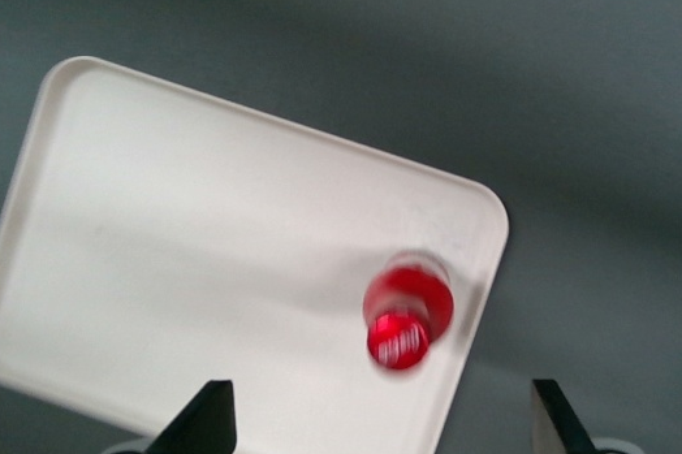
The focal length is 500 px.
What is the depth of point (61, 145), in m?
0.397
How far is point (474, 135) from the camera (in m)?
0.388
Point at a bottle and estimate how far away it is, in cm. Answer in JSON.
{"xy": [409, 302], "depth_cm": 25.3}
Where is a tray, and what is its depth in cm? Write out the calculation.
Location: (191, 237)
Edges: (3, 211), (464, 361)
Size in pixels = √((464 − 3)² + (361 − 211)²) = 485 px
Real size ≈ 38.6 cm
Depth = focal length × real size ÷ size in pixels = 500 × 38.6 ÷ 485 = 39.8 cm
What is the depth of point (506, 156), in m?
0.388
